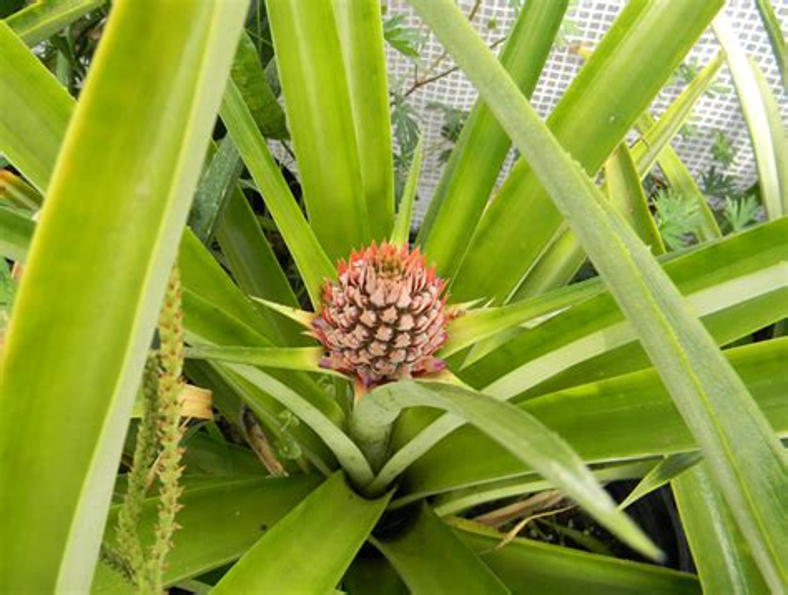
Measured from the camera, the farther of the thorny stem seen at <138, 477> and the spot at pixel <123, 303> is the thorny stem seen at <138, 477>.
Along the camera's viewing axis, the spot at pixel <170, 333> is 384 millimeters out.
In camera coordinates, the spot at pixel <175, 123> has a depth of 358 millimeters.
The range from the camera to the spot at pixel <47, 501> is 364 millimeters.
